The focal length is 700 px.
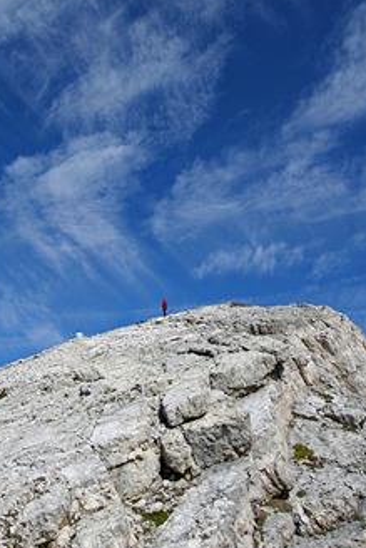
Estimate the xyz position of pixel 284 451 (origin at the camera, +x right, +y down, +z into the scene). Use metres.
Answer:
(5.74, 10.23, 42.77)

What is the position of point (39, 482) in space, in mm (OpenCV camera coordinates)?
(-7924, 11377, 39224)

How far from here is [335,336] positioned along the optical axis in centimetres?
5927

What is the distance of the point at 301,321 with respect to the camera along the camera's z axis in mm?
59076

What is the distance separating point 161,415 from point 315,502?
33.6 feet

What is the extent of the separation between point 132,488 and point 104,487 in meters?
1.61

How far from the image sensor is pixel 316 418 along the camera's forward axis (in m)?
47.9

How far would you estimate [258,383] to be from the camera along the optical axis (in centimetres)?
4822

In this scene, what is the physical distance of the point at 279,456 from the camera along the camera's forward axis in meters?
41.6

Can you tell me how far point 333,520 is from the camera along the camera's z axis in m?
38.2

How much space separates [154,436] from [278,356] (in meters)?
12.9

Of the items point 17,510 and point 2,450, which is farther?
point 2,450

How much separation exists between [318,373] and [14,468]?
76.8 ft

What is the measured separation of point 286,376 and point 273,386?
2457 millimetres

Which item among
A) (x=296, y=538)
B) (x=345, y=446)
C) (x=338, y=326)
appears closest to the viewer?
(x=296, y=538)

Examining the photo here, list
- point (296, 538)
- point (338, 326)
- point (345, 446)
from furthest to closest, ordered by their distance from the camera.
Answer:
point (338, 326) → point (345, 446) → point (296, 538)

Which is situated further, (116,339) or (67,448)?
(116,339)

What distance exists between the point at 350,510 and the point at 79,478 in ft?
46.4

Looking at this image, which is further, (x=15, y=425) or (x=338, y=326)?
(x=338, y=326)

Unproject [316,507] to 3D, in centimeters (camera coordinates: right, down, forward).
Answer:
(677, 1200, 3884)

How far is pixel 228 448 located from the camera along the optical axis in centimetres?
4133

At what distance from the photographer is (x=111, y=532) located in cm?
3518

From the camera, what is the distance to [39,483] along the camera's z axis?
39.1 meters
